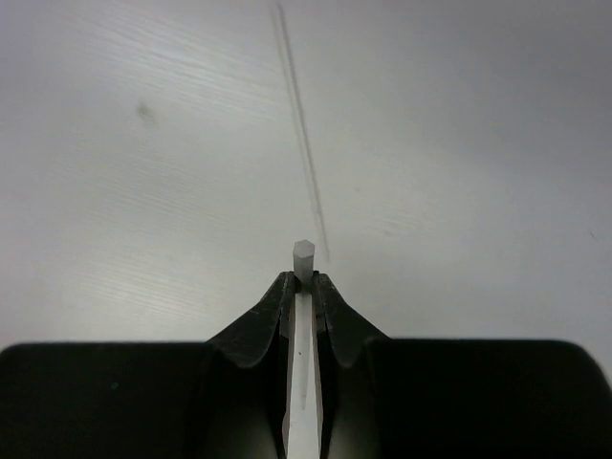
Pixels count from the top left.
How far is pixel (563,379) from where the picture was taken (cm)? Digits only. 3.1
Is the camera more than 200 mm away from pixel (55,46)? yes
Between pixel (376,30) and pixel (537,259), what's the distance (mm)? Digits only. 268
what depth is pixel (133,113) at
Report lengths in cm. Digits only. 35.3
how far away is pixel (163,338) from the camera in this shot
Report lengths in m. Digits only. 0.382
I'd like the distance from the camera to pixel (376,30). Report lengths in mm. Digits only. 340
